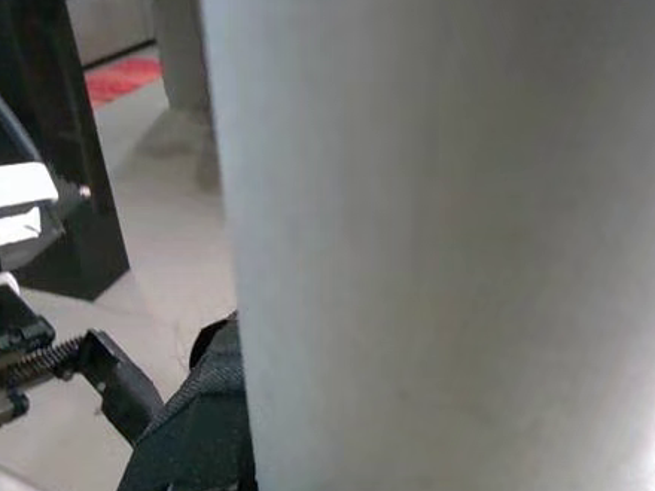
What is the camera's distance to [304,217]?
0.151ft

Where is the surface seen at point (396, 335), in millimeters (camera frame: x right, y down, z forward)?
(6, 7, 48)

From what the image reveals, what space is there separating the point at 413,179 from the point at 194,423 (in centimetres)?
4.2

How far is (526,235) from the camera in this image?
0.134ft

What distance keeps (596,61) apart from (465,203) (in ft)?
0.039

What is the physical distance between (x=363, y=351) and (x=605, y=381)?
19 mm

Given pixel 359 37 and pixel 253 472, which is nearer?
pixel 359 37

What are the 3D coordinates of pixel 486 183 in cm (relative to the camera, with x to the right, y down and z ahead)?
(1.1, -0.4, 4.0)

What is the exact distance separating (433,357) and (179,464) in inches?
1.26

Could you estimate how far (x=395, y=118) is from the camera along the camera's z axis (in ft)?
0.129

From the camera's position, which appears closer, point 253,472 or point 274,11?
point 274,11

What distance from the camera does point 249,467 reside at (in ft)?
0.203

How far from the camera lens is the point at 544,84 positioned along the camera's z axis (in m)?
0.036

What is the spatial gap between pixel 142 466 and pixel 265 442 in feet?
0.055

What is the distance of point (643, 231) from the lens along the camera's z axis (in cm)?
4.0

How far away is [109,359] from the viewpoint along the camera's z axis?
0.802 feet

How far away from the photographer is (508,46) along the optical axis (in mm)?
36

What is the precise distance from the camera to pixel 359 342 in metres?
0.049

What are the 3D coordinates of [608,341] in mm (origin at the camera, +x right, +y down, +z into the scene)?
(21, 7, 45)
